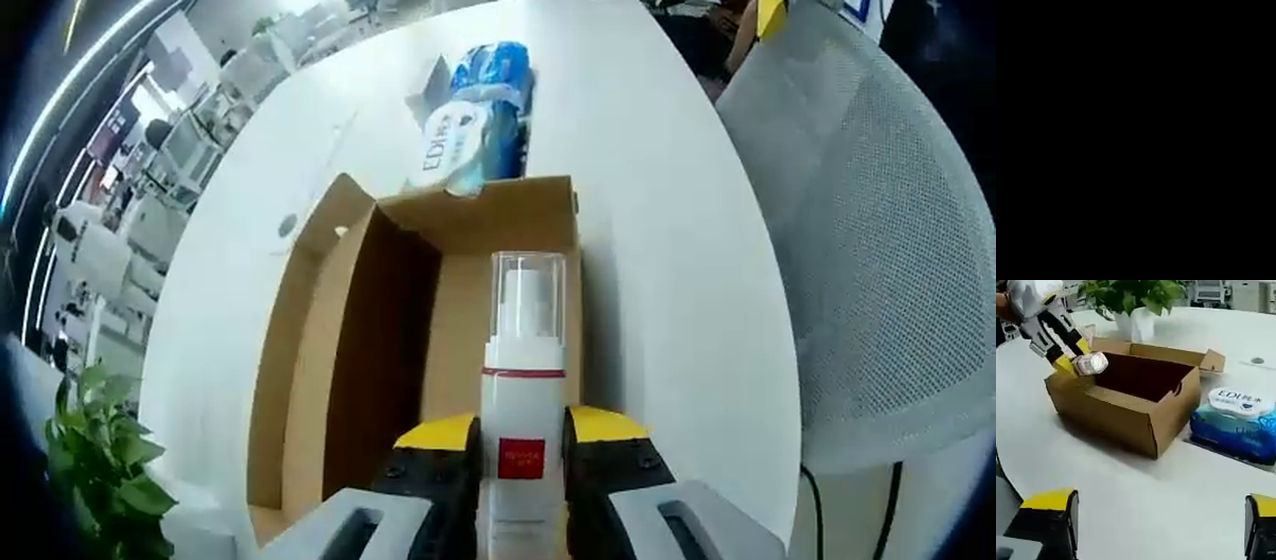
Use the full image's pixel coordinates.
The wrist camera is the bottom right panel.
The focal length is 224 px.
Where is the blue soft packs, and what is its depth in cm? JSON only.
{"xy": [1240, 425], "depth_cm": 30.9}
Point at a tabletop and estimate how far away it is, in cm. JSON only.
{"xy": [1215, 499], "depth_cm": 26.6}
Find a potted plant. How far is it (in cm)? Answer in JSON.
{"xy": [1133, 293], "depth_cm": 68.5}
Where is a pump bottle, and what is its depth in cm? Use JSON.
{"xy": [1091, 365], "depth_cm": 32.0}
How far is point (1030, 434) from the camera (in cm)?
42.7
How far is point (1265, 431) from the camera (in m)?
0.28
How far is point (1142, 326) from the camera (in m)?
0.81
